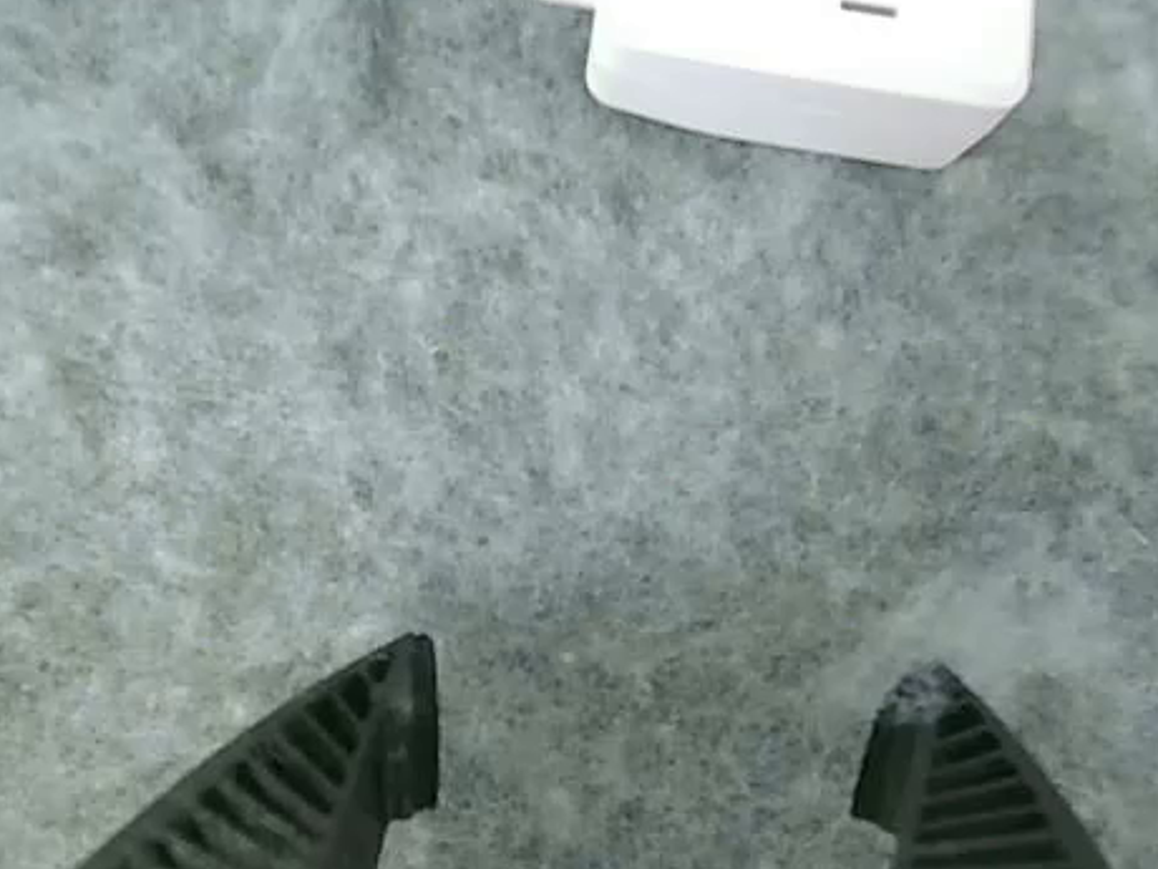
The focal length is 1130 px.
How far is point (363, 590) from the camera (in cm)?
13.7
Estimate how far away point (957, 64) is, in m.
0.125
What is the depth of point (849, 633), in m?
0.140
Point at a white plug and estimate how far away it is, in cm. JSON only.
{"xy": [854, 23], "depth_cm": 12.5}
